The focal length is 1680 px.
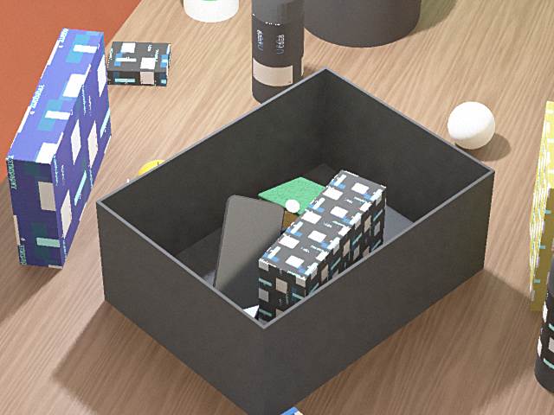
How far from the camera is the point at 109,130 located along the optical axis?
2.400 metres

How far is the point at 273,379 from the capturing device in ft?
6.454

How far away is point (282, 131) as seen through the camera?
2.260 meters

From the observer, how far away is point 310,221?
2034 mm

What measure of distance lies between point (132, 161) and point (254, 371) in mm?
522

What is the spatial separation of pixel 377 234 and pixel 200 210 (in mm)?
251

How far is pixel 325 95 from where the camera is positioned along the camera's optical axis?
228.9 cm

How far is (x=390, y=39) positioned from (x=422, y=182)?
16.90 inches

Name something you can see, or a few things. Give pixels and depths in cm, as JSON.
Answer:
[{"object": "ball", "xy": [471, 125], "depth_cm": 235.2}, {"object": "box", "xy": [138, 63], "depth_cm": 250.1}]

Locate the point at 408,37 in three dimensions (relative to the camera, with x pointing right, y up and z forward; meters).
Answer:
(0.203, 0.264, 2.599)

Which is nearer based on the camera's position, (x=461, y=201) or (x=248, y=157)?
(x=461, y=201)

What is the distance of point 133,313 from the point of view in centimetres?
212.4

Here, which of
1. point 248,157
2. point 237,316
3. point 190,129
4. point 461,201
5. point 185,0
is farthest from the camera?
point 185,0

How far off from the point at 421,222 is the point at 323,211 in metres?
0.120

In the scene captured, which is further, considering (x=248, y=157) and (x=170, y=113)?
(x=170, y=113)

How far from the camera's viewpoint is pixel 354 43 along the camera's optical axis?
101.35 inches

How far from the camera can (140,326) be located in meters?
2.127

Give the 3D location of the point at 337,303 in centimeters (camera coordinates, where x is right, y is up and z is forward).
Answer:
(7.1, -11.3, 198.4)
